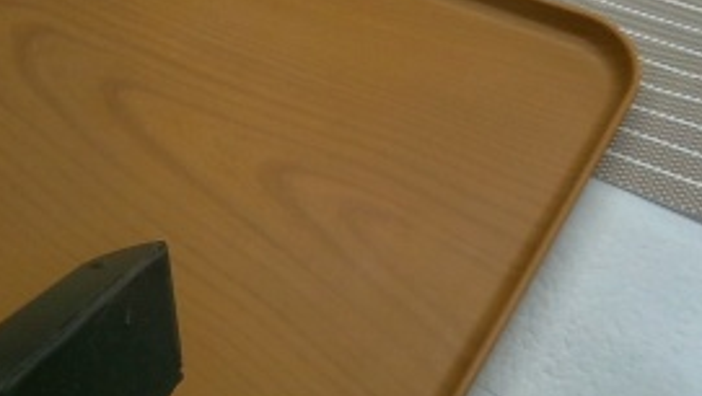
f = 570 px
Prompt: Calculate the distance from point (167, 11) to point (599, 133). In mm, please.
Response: 214 millimeters

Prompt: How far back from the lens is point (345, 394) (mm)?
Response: 177 millimeters

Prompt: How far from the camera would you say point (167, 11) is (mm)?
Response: 293 millimeters

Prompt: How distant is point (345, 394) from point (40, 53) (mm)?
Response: 234 millimeters

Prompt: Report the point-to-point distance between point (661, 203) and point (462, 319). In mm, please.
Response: 84 millimeters

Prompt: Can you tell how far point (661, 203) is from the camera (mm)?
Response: 192 millimeters

